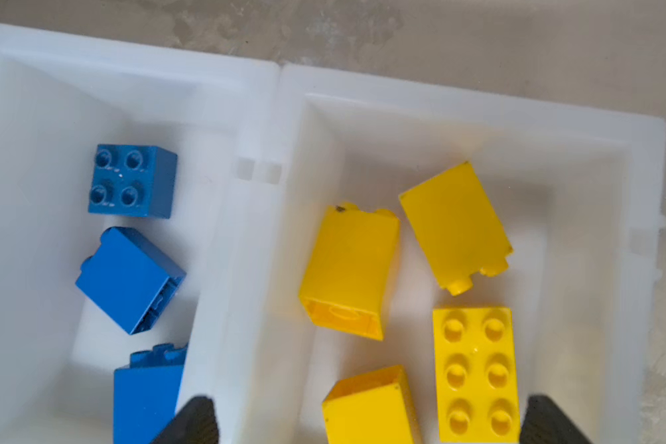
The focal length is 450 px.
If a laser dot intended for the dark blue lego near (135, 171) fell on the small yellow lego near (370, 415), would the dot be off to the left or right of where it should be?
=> right
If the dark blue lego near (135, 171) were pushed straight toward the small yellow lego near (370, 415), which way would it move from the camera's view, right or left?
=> right
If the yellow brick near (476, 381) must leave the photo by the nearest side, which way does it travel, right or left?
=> right
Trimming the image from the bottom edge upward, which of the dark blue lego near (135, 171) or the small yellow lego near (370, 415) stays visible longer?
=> the dark blue lego
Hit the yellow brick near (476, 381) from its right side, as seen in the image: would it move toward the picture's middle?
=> yes
